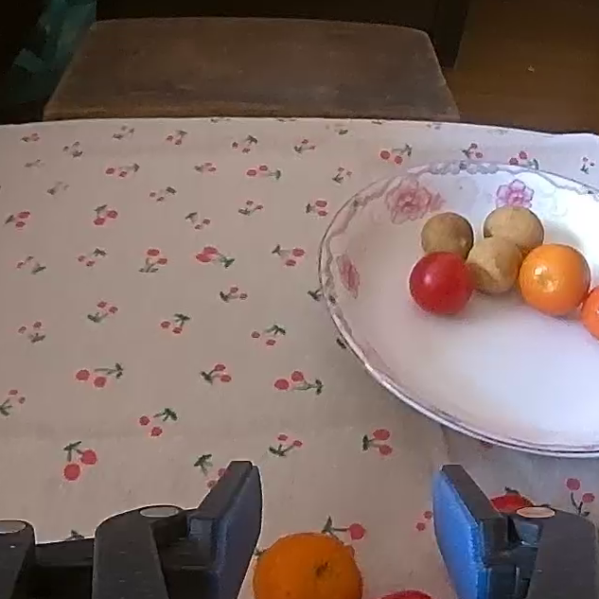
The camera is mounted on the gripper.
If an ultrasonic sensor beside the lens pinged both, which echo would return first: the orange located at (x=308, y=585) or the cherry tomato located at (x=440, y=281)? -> the orange
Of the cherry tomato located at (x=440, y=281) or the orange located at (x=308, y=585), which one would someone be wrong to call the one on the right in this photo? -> the orange
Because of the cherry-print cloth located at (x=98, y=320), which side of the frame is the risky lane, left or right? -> left
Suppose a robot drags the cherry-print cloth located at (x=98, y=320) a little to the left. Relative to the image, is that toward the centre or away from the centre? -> away from the centre
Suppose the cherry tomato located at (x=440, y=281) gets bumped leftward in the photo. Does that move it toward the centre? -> yes
